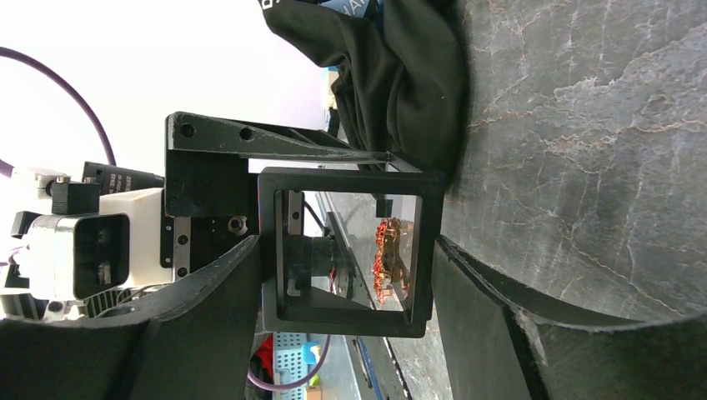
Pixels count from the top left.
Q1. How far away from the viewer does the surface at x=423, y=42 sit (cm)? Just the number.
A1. 23.0

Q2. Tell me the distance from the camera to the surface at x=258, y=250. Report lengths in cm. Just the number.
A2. 12.8

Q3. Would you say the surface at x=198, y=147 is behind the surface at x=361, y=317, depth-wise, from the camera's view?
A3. yep

